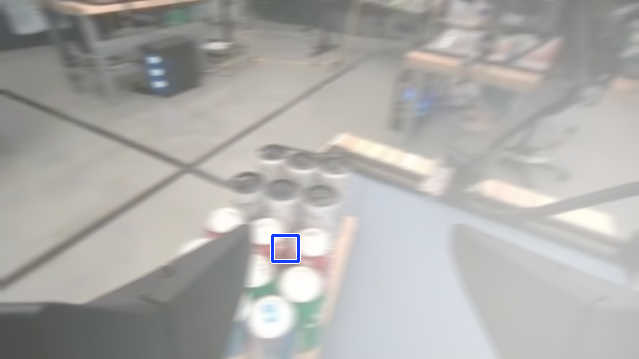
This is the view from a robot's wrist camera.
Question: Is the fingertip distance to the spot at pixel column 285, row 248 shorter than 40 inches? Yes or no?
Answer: Yes

